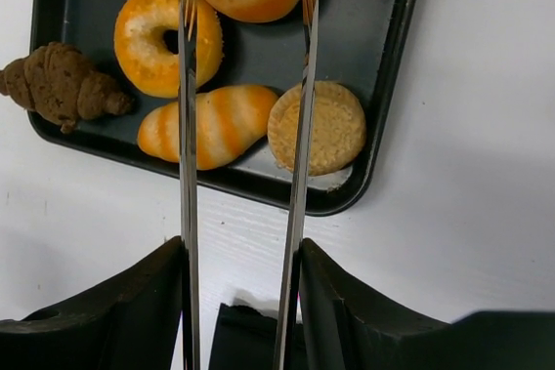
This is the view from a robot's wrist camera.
Is the donut @ (149,13) positioned to the left or right of the gripper in this frame?
left
How far in front of the tool tip does the donut @ (149,13) sit along the gripper's pointing direction, ignoring sideways offset? No need to be exact.
0.22 m
